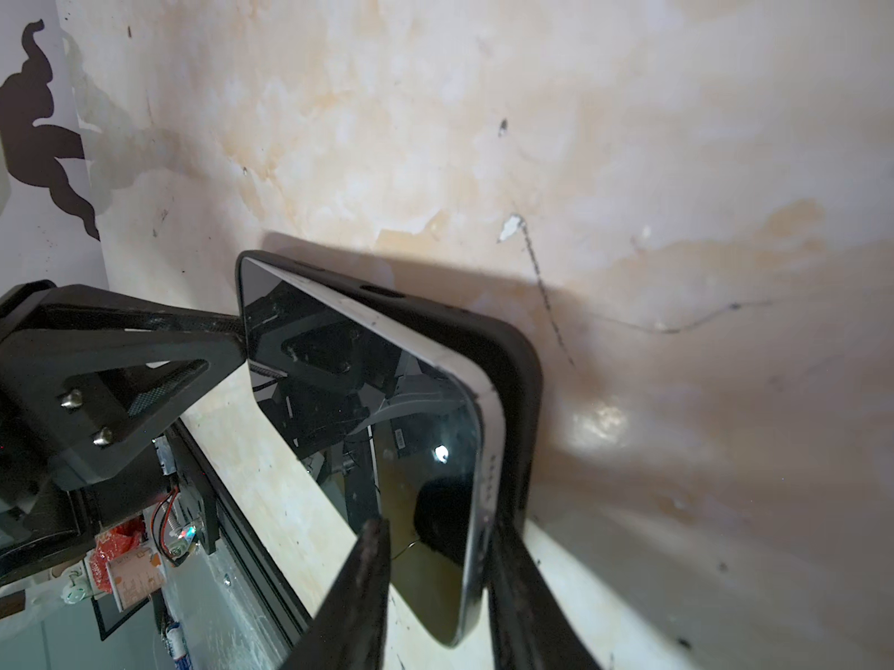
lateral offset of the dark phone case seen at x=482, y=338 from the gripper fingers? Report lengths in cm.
right 1.3
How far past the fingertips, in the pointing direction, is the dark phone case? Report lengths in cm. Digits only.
2.0
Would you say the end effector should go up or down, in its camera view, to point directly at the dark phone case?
up
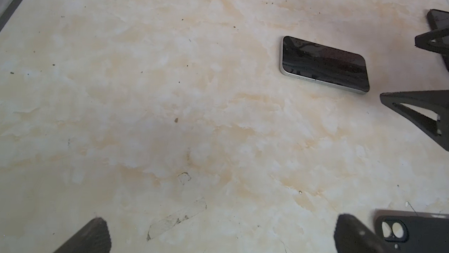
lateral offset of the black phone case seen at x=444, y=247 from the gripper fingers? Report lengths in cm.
right 27.1
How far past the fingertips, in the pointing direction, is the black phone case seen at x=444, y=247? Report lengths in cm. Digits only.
11.8
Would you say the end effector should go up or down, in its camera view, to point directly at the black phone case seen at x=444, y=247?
down
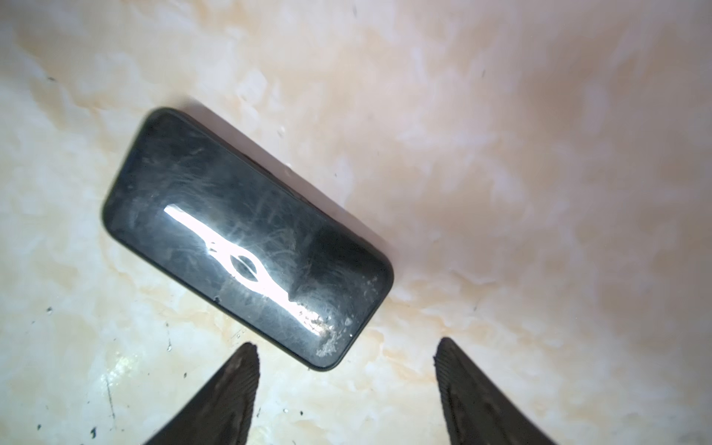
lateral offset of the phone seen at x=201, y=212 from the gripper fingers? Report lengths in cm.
left 7.5
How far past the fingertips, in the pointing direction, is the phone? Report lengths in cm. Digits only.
5.8
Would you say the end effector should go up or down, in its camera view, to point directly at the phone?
up
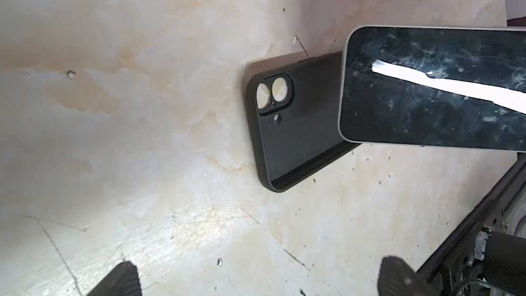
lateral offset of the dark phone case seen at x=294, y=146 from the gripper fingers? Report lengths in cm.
right 2.9
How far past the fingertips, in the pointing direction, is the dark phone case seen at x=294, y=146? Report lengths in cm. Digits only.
12.4
